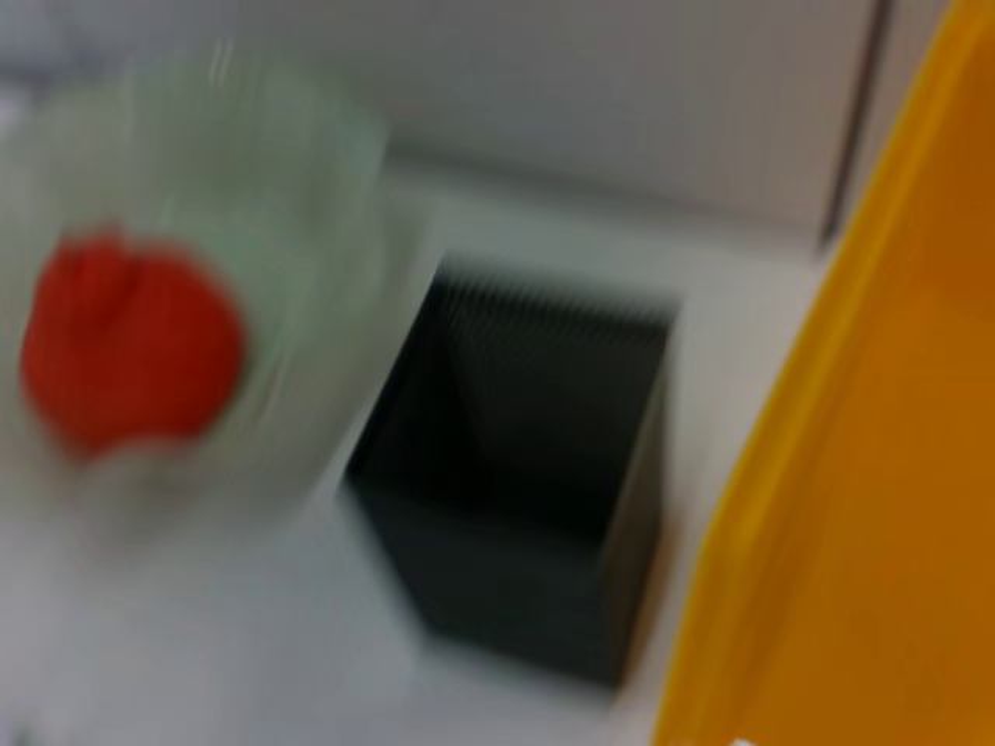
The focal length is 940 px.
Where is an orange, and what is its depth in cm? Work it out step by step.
Pixel: (134, 345)
Edge pixels: (105, 453), (161, 246)
Span in the image = √((161 - 105)² + (453 - 246)²) = 214 px
True span ≈ 8.2 cm
Depth = focal length × true span / span in the image = 940 × 8.2 / 214 = 36.0 cm
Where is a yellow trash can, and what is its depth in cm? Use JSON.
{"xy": [854, 513], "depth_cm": 32.5}
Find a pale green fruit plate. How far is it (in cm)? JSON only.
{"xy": [294, 171], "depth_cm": 42.6}
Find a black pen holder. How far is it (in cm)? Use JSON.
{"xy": [523, 498], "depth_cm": 34.4}
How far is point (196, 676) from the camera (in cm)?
33.4
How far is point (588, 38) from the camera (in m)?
0.380
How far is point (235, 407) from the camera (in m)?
0.382
